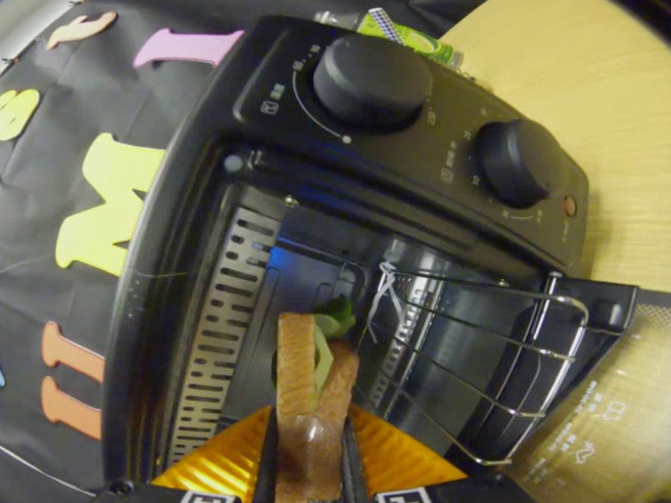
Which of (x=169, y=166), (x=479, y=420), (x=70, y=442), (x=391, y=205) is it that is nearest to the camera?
(x=169, y=166)

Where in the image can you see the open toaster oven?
[358, 220]

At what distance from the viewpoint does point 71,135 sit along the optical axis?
1.783 ft

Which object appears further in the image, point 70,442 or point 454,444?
point 70,442

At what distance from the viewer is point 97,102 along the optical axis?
1.795ft

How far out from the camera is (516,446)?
11.7 centimetres

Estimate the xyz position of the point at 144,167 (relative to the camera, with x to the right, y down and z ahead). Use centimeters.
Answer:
(-38.8, -21.6, 56.5)

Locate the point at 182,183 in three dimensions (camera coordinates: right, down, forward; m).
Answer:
(-0.051, -0.028, 0.099)

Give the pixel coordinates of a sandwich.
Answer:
[310, 397]

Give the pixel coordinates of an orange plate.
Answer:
(403,455)

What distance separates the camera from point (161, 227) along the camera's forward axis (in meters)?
0.098

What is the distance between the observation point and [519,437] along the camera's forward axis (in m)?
0.119

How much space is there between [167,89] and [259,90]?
26.48 inches

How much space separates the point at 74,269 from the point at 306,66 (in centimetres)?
72.4

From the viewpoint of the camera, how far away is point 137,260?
0.096 metres

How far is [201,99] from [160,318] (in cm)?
9.6

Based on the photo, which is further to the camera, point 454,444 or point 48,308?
point 48,308

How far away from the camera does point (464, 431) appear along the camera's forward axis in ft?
0.514

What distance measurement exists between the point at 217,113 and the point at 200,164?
24mm

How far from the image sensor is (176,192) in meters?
0.098
